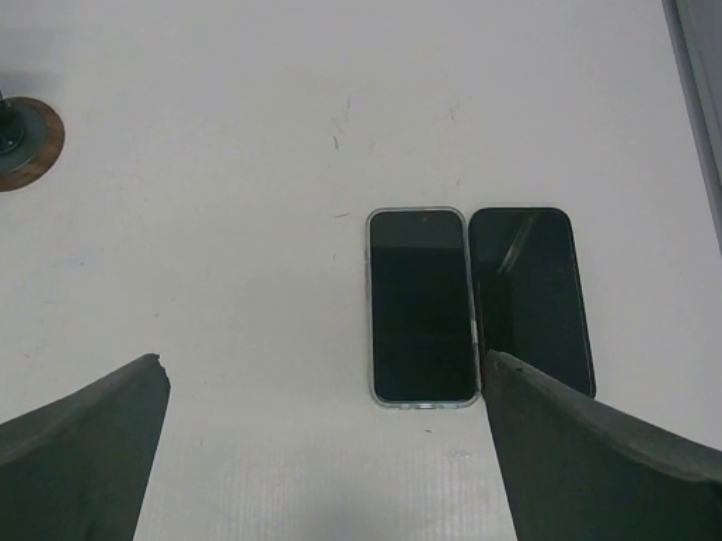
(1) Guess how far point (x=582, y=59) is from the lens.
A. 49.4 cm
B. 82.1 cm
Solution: A
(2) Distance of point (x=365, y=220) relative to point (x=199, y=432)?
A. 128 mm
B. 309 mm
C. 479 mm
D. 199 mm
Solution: D
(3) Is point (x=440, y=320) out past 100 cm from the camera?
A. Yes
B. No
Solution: B
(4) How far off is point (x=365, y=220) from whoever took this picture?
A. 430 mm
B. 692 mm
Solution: A
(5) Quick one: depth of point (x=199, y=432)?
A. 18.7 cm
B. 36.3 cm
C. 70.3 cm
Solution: B
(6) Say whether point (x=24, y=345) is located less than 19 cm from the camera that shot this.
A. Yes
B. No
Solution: B
